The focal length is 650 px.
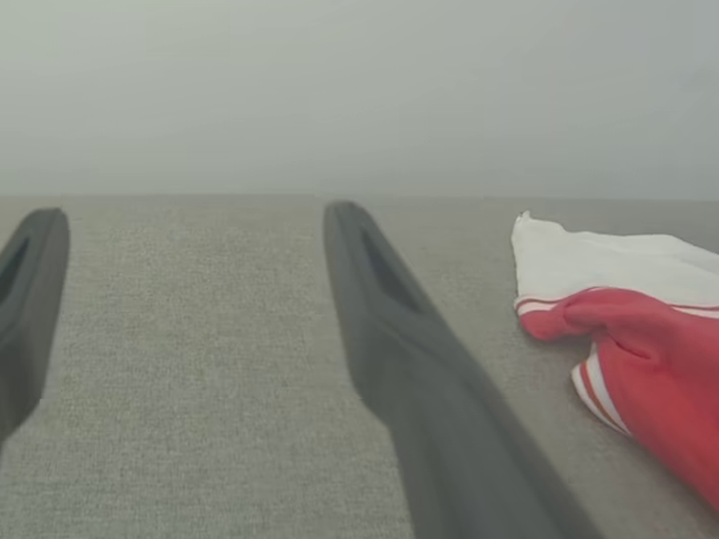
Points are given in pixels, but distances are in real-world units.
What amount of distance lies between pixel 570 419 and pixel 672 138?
54.6 centimetres

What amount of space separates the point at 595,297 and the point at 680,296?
8.2 centimetres

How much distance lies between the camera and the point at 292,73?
24.41 inches

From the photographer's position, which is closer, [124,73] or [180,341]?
[180,341]

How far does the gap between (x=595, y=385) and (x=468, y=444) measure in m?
0.285

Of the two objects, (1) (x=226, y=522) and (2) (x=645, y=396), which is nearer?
(1) (x=226, y=522)

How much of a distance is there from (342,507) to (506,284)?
0.657 feet

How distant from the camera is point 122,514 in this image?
250mm

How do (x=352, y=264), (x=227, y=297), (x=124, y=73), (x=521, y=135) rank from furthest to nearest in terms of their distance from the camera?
(x=521, y=135)
(x=124, y=73)
(x=227, y=297)
(x=352, y=264)

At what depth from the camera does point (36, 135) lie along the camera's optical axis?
589 mm

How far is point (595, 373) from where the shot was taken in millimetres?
339

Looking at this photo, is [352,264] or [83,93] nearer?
[352,264]

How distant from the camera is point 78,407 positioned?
0.284 metres

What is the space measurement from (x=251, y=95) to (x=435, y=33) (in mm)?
189

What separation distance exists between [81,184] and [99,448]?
0.431 meters

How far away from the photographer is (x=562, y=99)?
71.3cm

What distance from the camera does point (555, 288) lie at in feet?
1.389

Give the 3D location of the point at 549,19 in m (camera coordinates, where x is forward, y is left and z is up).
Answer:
(0.659, -0.186, 0.248)

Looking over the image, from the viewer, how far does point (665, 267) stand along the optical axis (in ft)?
1.488

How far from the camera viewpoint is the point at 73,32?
0.544 metres

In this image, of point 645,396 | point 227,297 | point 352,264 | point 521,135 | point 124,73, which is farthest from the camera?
point 521,135

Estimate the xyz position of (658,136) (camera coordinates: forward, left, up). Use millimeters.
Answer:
(770, -324, 148)

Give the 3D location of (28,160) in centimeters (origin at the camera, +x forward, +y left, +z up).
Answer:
(60.1, 33.2, 10.7)
